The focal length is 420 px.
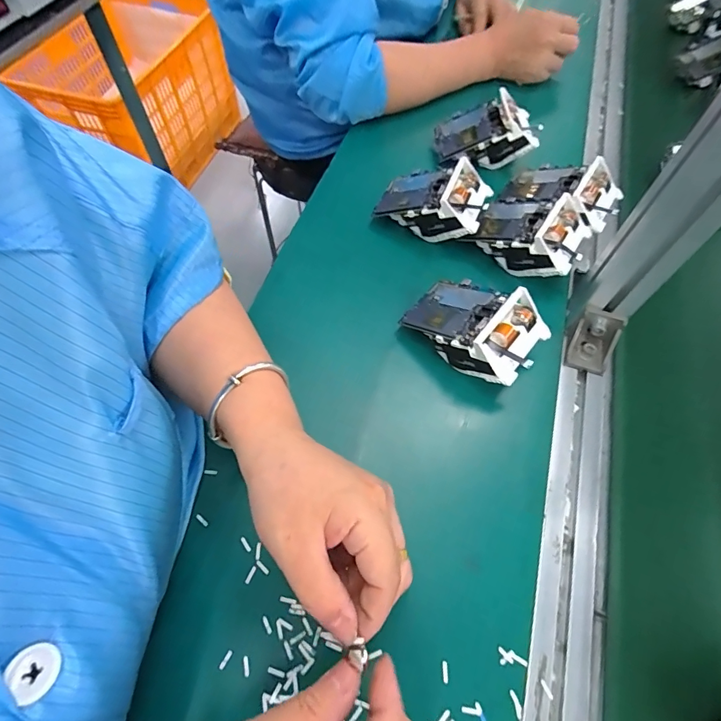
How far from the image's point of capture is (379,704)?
0.18 meters

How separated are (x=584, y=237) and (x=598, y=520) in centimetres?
26.8

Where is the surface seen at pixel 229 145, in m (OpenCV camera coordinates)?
(-0.288, -0.472, 0.920)

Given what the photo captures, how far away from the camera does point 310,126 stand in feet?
2.47

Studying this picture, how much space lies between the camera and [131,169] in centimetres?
26.0

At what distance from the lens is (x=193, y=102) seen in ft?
4.84

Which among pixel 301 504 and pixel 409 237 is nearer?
pixel 301 504

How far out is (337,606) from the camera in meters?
0.20

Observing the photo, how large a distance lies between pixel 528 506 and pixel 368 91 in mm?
519

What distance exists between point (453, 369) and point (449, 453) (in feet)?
0.25

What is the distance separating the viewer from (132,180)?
25.5 cm

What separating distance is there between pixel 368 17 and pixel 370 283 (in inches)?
13.49

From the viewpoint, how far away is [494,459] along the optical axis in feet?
1.16

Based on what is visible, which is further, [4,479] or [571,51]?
[571,51]

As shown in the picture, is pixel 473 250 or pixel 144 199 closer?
pixel 144 199

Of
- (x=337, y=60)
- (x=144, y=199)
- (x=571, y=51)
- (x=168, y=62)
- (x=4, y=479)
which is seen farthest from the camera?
(x=168, y=62)

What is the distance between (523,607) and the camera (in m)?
0.30

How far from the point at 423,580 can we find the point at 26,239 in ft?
1.04

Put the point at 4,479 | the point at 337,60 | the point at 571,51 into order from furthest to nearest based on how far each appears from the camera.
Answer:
the point at 571,51 > the point at 337,60 > the point at 4,479

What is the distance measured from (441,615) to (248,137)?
3.070 ft

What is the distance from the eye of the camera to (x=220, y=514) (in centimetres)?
32.7

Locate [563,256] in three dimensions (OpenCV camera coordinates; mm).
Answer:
(196, -100, 405)

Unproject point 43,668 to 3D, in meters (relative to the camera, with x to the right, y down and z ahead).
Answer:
(-0.125, 0.121, 0.165)
